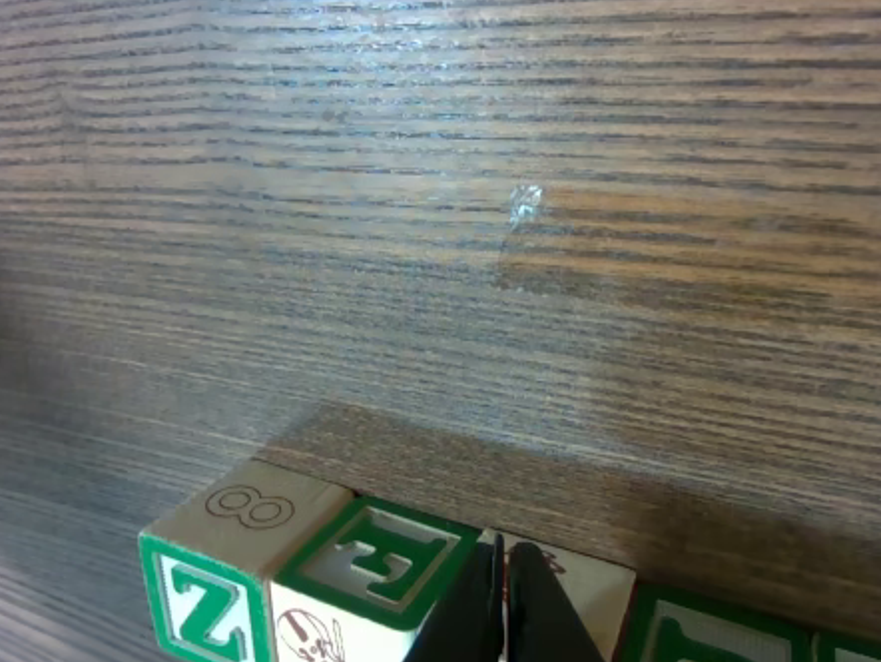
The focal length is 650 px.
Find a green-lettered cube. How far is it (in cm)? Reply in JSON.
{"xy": [706, 649], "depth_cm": 10.4}
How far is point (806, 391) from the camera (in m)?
0.10
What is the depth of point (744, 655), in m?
0.10
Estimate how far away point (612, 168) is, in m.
0.10
